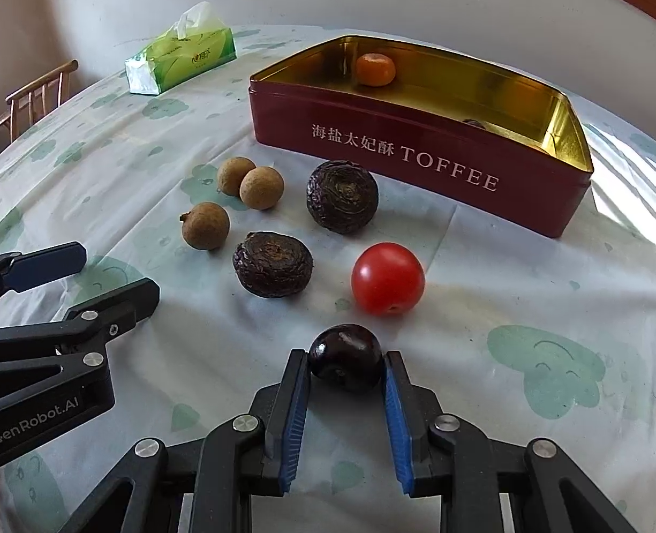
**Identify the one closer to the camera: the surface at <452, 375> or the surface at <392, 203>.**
surface at <452, 375>

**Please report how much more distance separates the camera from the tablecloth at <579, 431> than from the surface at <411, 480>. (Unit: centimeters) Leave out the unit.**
3.8

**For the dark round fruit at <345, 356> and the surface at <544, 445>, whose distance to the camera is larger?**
dark round fruit at <345, 356>

